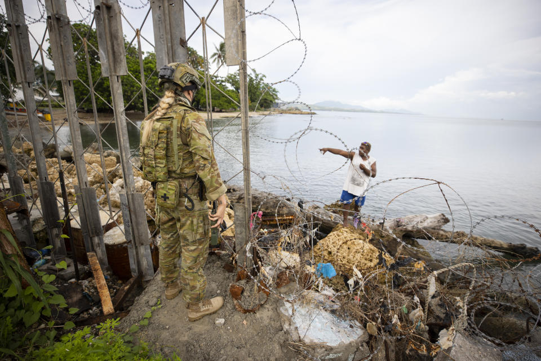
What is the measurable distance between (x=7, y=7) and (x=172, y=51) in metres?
2.58

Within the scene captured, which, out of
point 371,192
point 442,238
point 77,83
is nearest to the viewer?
point 442,238

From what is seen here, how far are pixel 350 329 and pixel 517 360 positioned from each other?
1.72 m

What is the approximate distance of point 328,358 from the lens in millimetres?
2324

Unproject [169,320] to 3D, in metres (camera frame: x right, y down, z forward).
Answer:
(-1.00, 1.38, 2.54)

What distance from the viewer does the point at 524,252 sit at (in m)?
5.77

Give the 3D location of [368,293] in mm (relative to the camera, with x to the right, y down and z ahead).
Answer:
(1182, 1351, 3092)

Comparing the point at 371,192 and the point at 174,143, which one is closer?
the point at 174,143

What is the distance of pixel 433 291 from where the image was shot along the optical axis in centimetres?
292

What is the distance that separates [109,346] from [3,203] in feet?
7.99

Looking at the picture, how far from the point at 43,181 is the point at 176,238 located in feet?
8.88

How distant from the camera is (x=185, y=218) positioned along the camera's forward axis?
2350mm

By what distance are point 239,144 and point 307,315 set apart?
12.7 m

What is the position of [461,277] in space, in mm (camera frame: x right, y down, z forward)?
(3298, 1671, 4449)

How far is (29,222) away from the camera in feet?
12.6

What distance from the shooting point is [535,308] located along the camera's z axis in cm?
337

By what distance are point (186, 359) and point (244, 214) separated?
4.75ft

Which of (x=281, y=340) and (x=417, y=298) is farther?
(x=417, y=298)

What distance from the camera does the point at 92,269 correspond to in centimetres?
313

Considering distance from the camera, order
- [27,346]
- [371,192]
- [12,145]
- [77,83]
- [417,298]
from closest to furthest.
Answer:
[27,346], [417,298], [12,145], [371,192], [77,83]

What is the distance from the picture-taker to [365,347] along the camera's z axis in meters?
2.43

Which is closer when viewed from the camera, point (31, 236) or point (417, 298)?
point (417, 298)

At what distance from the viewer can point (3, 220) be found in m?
2.36
